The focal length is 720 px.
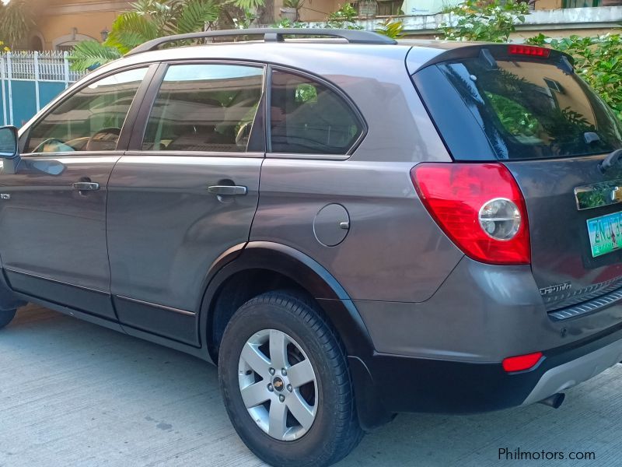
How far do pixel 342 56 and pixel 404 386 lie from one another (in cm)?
135

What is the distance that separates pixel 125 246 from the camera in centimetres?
360

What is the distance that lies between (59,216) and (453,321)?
2.41 m

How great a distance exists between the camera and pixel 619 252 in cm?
293

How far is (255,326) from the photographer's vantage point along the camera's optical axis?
300cm

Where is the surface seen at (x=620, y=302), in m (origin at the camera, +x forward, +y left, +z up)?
(2.87, -1.24, -0.28)

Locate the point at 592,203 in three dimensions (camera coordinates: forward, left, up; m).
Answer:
(2.76, -1.08, 0.12)

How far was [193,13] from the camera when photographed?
9.52m

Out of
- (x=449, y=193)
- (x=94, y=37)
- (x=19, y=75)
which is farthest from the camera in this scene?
(x=94, y=37)

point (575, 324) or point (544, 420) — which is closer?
point (575, 324)

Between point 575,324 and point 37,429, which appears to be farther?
point 37,429

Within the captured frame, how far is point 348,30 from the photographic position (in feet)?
10.3

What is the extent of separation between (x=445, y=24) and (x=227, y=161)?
16.2 ft

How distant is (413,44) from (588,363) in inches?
56.3

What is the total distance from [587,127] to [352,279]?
1268 mm

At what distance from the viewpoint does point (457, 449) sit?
332cm

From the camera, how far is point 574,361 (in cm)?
264

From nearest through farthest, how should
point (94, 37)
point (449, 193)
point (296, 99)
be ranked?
point (449, 193), point (296, 99), point (94, 37)

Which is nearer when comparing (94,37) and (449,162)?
(449,162)

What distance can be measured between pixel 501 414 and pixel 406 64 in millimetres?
1914

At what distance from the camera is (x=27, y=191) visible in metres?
4.15

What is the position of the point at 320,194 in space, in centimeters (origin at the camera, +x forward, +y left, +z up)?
(279, -4, 15)

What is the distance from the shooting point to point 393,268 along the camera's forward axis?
2.58 meters
